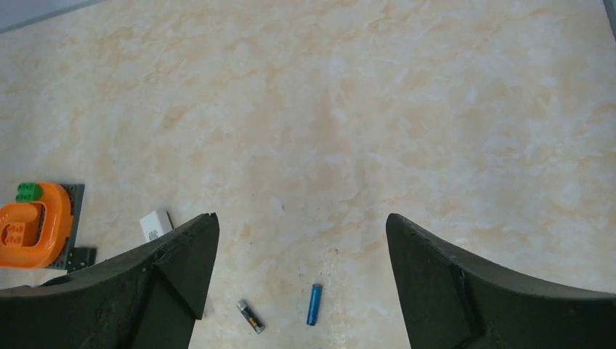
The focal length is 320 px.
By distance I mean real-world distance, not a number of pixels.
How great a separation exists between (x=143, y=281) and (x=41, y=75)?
2.251 feet

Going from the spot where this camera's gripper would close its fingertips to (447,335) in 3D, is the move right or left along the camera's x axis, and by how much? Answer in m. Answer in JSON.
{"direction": "right", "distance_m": 0.042}

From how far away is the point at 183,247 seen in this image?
0.11m

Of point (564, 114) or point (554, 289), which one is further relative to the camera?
point (564, 114)

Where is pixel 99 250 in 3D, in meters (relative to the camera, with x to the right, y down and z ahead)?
(-0.303, 0.107, 0.452)

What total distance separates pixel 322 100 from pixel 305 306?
9.86 inches

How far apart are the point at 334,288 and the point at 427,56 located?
0.29 metres

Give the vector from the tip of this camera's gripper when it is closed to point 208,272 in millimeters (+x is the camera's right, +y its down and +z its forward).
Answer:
(-39, 21, -13)

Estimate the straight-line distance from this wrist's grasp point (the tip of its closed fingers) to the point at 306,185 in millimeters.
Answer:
238

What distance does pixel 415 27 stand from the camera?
0.39 meters

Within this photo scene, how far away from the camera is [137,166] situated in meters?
0.46

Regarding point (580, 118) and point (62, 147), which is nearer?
point (580, 118)

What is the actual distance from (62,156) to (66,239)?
142 mm

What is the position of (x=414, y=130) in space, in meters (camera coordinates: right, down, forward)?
(0.123, -0.053, 0.364)

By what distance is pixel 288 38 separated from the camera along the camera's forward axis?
0.43 metres

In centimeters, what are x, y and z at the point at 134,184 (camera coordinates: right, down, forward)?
(-25.6, 1.1, 45.9)

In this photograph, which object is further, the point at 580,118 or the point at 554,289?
the point at 580,118

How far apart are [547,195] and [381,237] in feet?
0.56

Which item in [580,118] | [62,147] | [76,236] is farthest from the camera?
[62,147]

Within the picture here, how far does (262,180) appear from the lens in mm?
404

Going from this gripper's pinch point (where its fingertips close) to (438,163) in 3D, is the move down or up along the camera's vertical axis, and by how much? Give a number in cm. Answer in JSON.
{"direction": "up", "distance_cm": 3.5}

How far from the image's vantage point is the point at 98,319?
64mm

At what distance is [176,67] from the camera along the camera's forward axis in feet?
1.57

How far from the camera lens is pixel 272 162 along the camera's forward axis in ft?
1.33

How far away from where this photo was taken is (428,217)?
342 millimetres

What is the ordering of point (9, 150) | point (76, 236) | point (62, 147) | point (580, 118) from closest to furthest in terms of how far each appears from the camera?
1. point (580, 118)
2. point (76, 236)
3. point (62, 147)
4. point (9, 150)

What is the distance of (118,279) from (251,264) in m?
0.33
